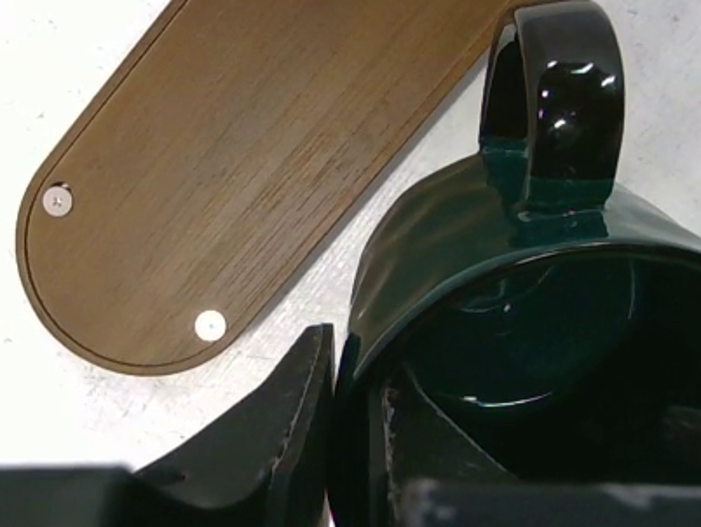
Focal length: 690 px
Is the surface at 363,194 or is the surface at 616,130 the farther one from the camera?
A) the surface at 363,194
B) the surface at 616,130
A) the surface at 363,194
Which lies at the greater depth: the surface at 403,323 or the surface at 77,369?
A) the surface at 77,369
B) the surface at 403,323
A) the surface at 77,369
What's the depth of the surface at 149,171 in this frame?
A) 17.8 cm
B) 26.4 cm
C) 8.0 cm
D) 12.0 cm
B) 26.4 cm
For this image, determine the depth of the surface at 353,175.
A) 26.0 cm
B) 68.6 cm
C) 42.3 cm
A) 26.0 cm
